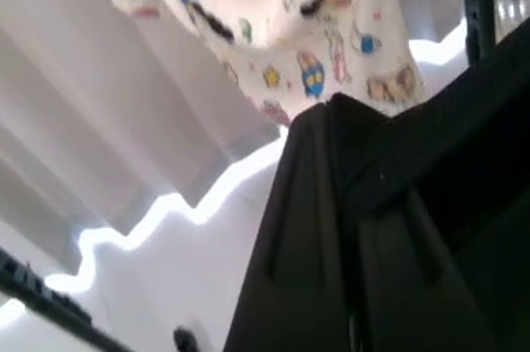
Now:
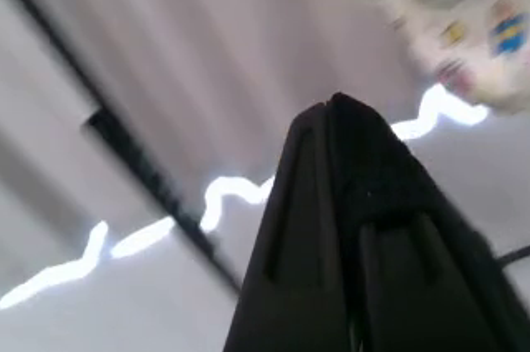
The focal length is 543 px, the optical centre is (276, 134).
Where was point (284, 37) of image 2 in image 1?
[124, 84]
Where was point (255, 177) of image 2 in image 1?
[122, 227]
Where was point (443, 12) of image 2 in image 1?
[256, 59]
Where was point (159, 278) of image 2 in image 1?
[38, 349]
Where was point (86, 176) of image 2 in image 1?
out of view
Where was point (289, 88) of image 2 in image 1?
[140, 132]
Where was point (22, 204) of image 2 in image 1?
out of view
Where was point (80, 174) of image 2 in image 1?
out of view
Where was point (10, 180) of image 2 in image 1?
out of view
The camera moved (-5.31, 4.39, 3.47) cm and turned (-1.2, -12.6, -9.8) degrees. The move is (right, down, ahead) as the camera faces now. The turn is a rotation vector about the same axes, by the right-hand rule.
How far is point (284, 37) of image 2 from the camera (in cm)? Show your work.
Same point in image 1: (124, 84)
Lens distortion: small
With the camera's turn undone = (124, 84) rotated by (1.2, 12.6, 9.8) degrees = (258, 60)
Parallax in x = 258 - 284 = -26 px
Pixels from centre = 258 - 276 = -18 px
Depth = (focal length * move right - pixels from centre * move ahead) / parallax = (543 * (-5.31) - (-18) * 3.47) / (-26) = (-2883.33 - (-62.46)) / (-26) = -2820.87 / (-26) = 108.5 cm
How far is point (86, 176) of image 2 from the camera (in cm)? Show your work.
Same point in image 1: out of view, so can't triangulate
Depth by eye ≈ 128.2 cm
